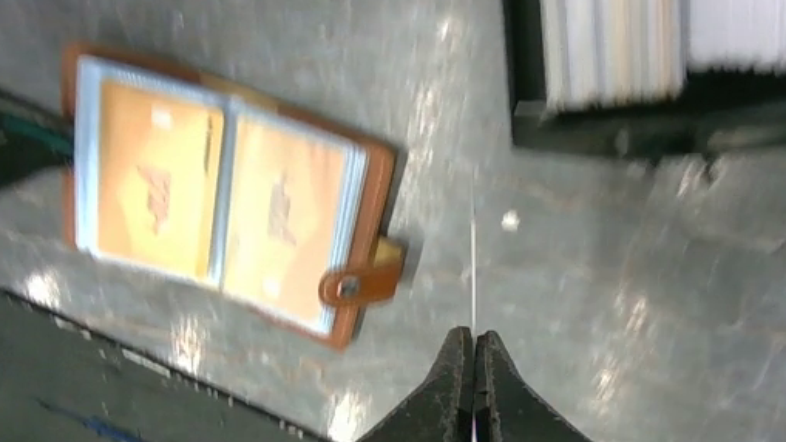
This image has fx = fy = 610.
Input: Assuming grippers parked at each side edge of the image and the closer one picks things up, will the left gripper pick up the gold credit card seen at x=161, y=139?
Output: yes
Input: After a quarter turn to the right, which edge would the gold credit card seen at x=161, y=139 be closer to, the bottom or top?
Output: top
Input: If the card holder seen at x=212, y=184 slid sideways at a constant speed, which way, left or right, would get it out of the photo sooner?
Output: left
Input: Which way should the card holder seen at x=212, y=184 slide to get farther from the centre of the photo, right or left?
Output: left
